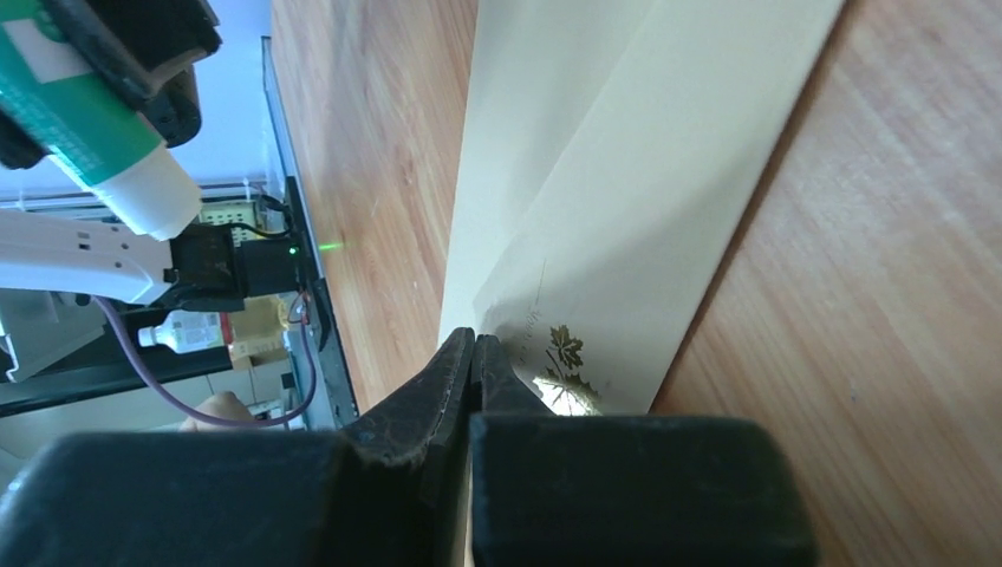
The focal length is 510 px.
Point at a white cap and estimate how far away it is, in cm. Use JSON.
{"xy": [151, 194], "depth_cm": 11.2}
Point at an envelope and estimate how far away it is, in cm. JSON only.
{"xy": [593, 289], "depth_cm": 12.2}
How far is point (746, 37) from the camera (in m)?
0.083
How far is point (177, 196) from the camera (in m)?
0.116
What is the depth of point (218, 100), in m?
0.715
